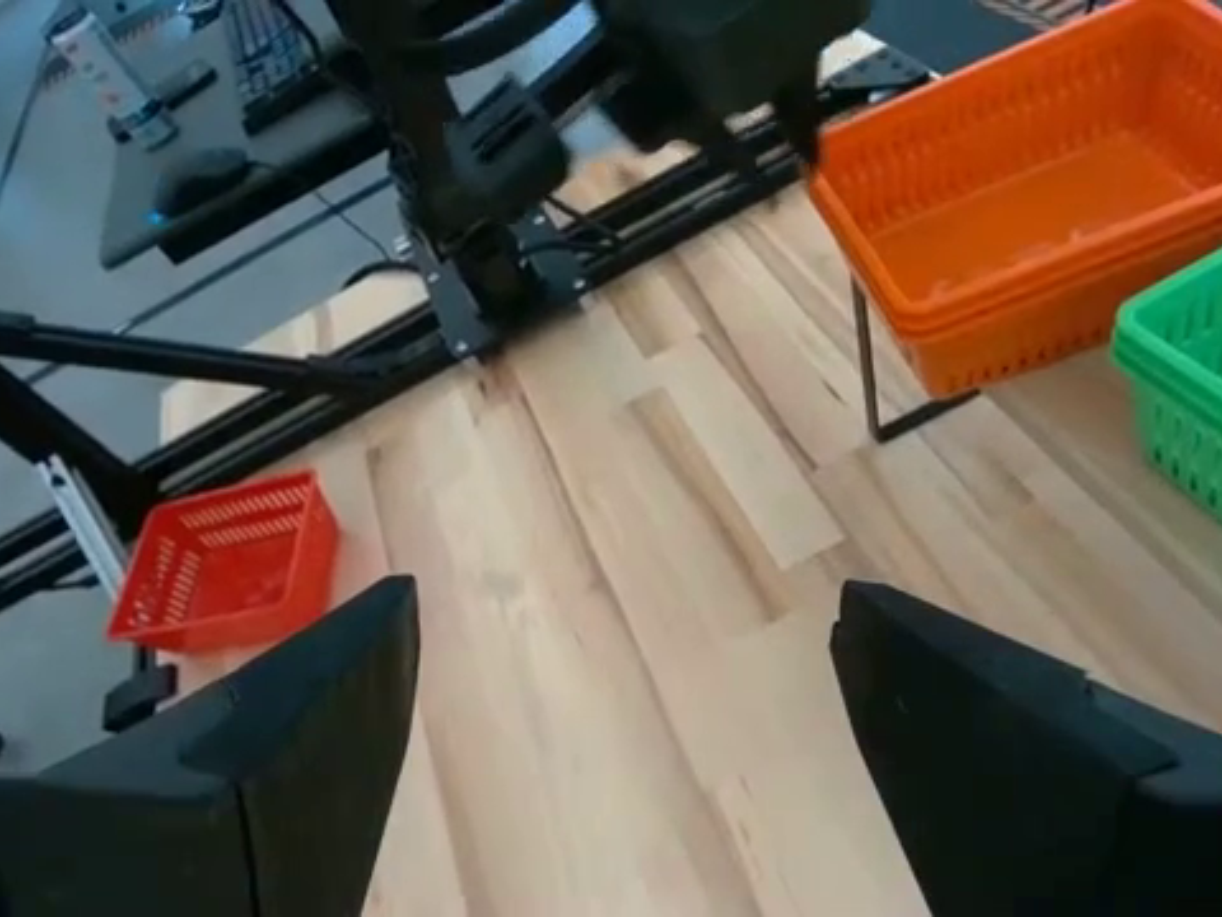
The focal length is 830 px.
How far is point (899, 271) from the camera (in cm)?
36.6
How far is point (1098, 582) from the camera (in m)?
0.414
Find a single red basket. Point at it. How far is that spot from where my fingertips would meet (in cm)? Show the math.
Where the fingertips would meet: at (638, 606), depth ≈ 10.9 cm
Single red basket: at (222, 561), depth ≈ 64.9 cm
Ahead = object depth - fingertip depth = 64.9 - 10.9 = 54.0 cm
Right of the fingertips ≈ -27.4 cm
Down from the fingertips ≈ 5.7 cm
Straight-line distance = √(ahead² + right² + down²) = √(54.0² + (-27.4)² + 5.7²) = 60.8 cm
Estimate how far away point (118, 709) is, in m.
0.592
